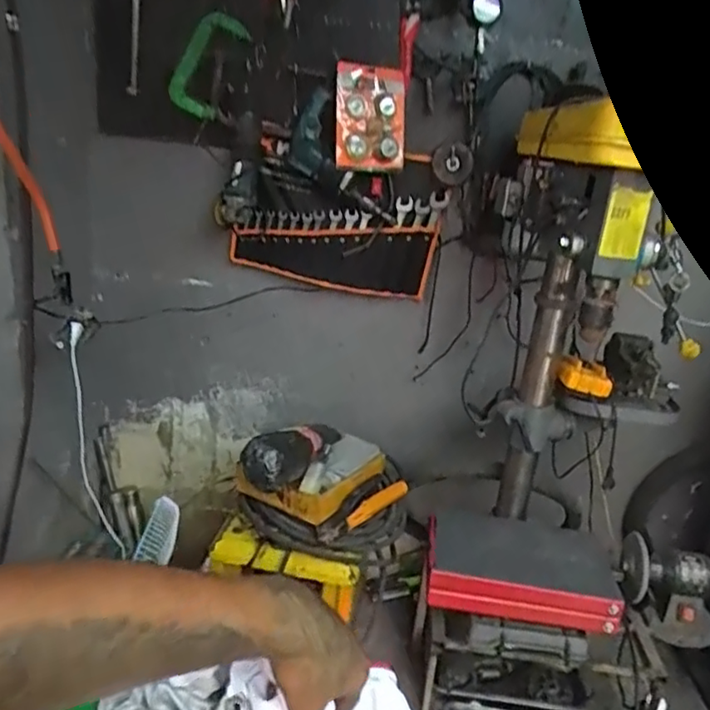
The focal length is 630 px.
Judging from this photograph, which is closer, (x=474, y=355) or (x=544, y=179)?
(x=544, y=179)

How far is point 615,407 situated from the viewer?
1328 mm

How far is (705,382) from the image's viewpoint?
1.643 m

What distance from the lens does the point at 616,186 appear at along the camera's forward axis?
0.963 m

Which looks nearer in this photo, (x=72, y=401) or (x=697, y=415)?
(x=72, y=401)

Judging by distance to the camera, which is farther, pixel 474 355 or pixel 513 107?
pixel 474 355

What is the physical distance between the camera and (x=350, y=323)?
1.678 meters

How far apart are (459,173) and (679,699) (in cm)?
161.3

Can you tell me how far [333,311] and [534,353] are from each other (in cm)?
56.1

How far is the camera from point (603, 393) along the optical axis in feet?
4.234

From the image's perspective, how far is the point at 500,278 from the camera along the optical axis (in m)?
1.570

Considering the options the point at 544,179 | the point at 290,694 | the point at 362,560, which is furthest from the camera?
the point at 362,560

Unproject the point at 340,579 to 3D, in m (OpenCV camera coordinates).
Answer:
(-0.030, 0.462, 1.301)

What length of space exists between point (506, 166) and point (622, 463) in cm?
86.8

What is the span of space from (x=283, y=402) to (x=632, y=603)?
0.960 meters

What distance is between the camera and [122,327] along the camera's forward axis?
1.470 m

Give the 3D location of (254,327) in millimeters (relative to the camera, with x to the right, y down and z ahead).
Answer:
(-265, -74, 1666)

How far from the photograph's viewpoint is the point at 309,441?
4.665 ft

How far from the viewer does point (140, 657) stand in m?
0.366

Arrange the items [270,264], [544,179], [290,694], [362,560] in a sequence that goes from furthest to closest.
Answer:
[270,264], [362,560], [544,179], [290,694]

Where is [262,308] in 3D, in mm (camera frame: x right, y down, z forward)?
(-237, -120, 1610)

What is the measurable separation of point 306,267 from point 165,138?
0.477 m

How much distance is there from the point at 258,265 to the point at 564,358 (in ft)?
2.539
